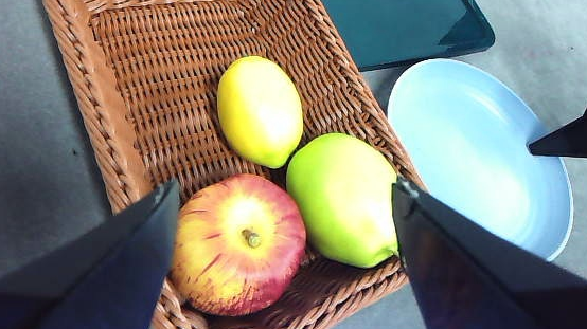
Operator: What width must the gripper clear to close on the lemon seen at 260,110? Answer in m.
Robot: 0.057 m
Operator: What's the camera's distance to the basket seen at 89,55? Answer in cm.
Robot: 28.0 cm
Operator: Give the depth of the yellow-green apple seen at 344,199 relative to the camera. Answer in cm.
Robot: 27.9 cm
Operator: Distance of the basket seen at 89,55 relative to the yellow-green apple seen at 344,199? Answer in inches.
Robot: 6.7 in
